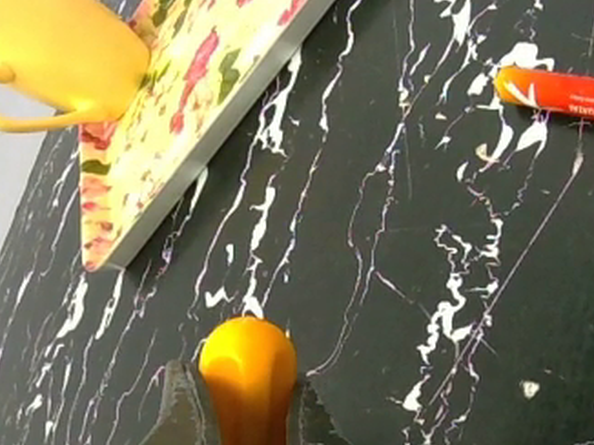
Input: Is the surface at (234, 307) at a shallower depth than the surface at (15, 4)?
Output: Yes.
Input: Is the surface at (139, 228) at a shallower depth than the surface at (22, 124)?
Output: Yes.
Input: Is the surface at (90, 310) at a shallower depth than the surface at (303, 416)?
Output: No.
